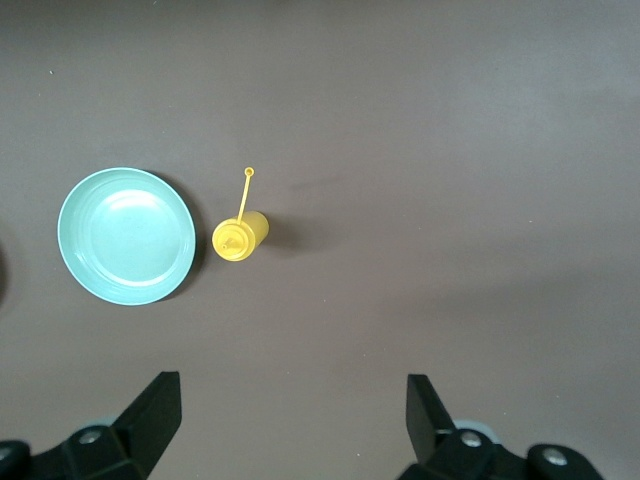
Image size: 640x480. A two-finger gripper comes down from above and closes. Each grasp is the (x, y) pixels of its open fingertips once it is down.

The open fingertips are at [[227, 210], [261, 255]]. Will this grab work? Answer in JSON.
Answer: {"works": true}

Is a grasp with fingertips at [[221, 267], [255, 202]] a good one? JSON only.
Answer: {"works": true}

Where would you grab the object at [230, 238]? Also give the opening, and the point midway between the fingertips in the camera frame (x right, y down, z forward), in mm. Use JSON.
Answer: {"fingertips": [[222, 212], [254, 261]], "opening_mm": 68, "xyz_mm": [-97, -5, 448]}

